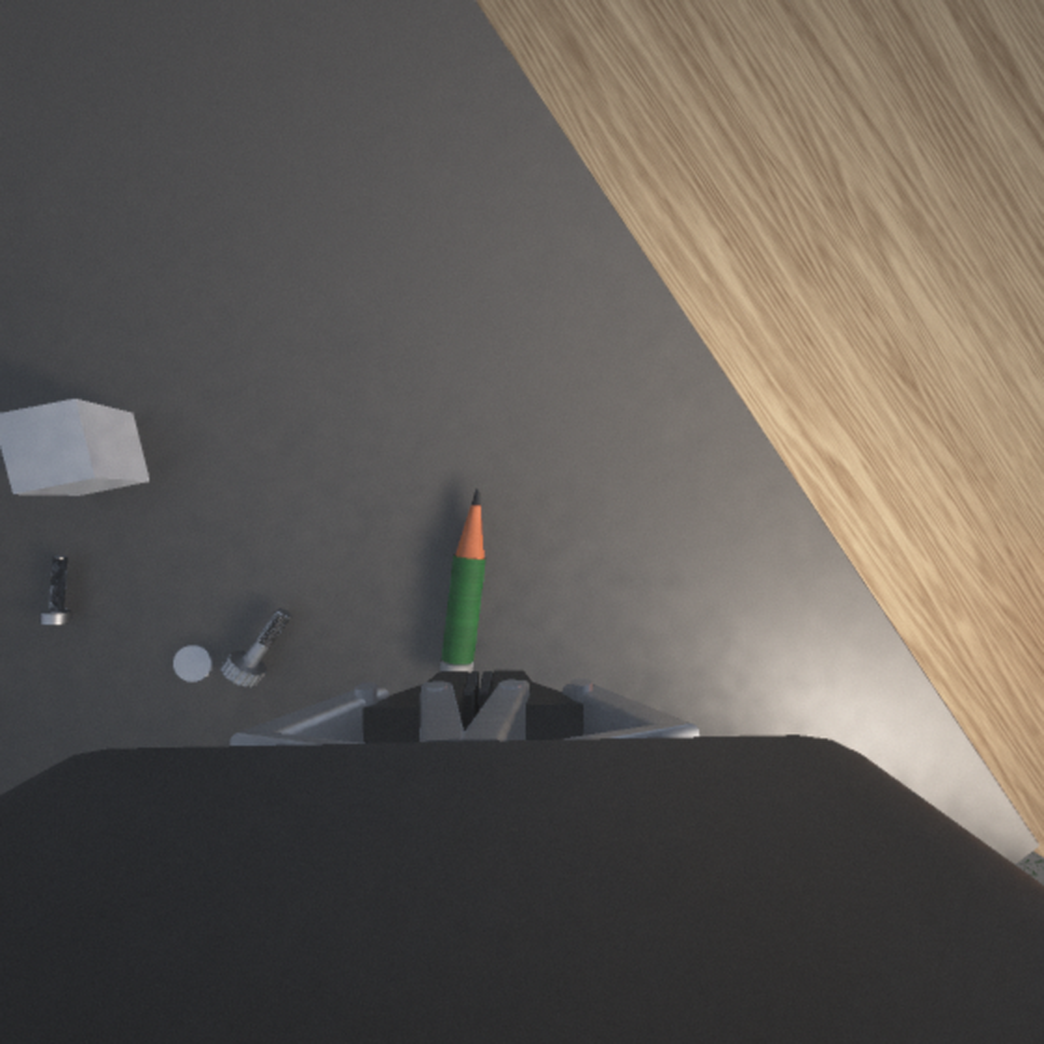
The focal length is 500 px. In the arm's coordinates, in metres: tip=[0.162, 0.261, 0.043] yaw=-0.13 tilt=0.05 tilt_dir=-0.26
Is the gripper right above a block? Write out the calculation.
Block: at (71, 448)
Going straight down, the gripper lands at: (488, 605)
Offset right in the image: about -0.176 m
Offset up in the image: about 0.081 m
Image right, in the arm's axes = (cos(yaw), sin(yaw)) = (cos(-0.13), sin(-0.13)) = (0.992, -0.130)
Image up, in the arm's axes = (-sin(yaw), cos(yaw)) = (0.130, 0.992)
Move = offset right * image right + offset up * image up = -0.176 * (0.992, -0.130) + 0.081 * (0.130, 0.992) = (-0.164, 0.103) m
Target = tip + move = (0.162, 0.261) + (-0.164, 0.103) = (-0.002, 0.364) m
Distance to move = sqrt((-0.164)^2 + 0.103^2) = 0.194 m
Lined up (within 0.02 m)? 0.194 >= 0.02, so no
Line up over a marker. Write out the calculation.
Marker: at (465, 595)
Going straight down, the gripper lands at: (488, 605)
Offset right in the image: about -0.011 m
Offset up in the image: about 0.009 m
Image right, in the arm's axes = (cos(yaw), sin(yaw)) = (cos(-0.13), sin(-0.13)) = (0.992, -0.130)
Image up, in the arm's axes = (-sin(yaw), cos(yaw)) = (0.130, 0.992)
Move = offset right * image right + offset up * image up = -0.011 * (0.992, -0.130) + 0.009 * (0.130, 0.992) = (-0.010, 0.010) m
Target = tip + move = (0.162, 0.261) + (-0.010, 0.010) = (0.152, 0.271) m
Distance to move = sqrt((-0.010)^2 + 0.010^2) = 0.014 m
Lined up already (within 0.02 m)? 0.014 < 0.02, so yes
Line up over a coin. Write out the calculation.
Coin: at (192, 662)
Going straight down, the gripper lands at: (488, 605)
Offset right in the image: about -0.149 m
Offset up in the image: about -0.024 m
Image right, in the arm's axes = (cos(yaw), sin(yaw)) = (cos(-0.13), sin(-0.13)) = (0.992, -0.130)
Image up, in the arm's axes = (-sin(yaw), cos(yaw)) = (0.130, 0.992)
Move = offset right * image right + offset up * image up = -0.149 * (0.992, -0.130) + (-0.024) * (0.130, 0.992) = (-0.151, -0.004) m
Target = tip + move = (0.162, 0.261) + (-0.151, -0.004) = (0.011, 0.257) m
Distance to move = sqrt((-0.151)^2 + (-0.004)^2) = 0.151 m
Lined up already (within 0.02 m)? 0.151 >= 0.02, so no
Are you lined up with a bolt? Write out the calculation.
Bolt: at (252, 662)
Going straight down, the gripper lands at: (488, 605)
Offset right in the image: about -0.115 m
Offset up in the image: about -0.022 m
Image right, in the arm's axes = (cos(yaw), sin(yaw)) = (cos(-0.13), sin(-0.13)) = (0.992, -0.130)
Image up, in the arm's axes = (-sin(yaw), cos(yaw)) = (0.130, 0.992)
Move = offset right * image right + offset up * image up = -0.115 * (0.992, -0.130) + (-0.022) * (0.130, 0.992) = (-0.117, -0.007) m
Target = tip + move = (0.162, 0.261) + (-0.117, -0.007) = (0.045, 0.254) m
Distance to move = sqrt((-0.117)^2 + (-0.007)^2) = 0.117 m
Lined up (within 0.02 m)? 0.117 >= 0.02, so no
